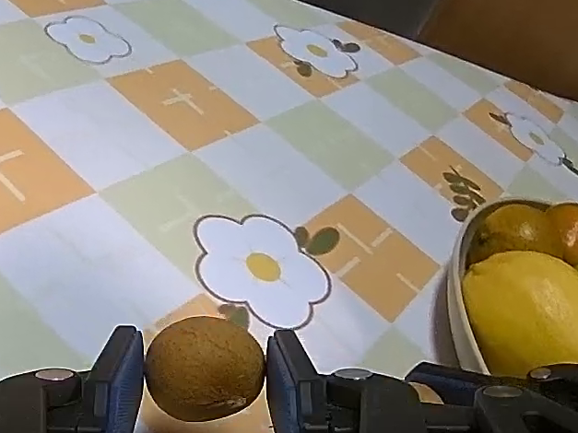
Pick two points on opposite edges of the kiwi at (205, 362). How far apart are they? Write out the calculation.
Real size ≈ 2.4 cm
Edges: (205, 317), (205, 421)
Size in pixels = 421 − 317 = 104 px
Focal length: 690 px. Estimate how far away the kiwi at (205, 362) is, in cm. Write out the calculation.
Distance from the camera = focal length × real size / size in pixels = 690 × 2.4 / 104 = 15.9 cm
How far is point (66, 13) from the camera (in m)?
0.341
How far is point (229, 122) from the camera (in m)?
0.320
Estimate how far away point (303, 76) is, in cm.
38.5
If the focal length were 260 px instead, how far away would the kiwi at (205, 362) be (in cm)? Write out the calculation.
Distance from the camera = focal length × real size / size in pixels = 260 × 2.4 / 104 = 6.0 cm
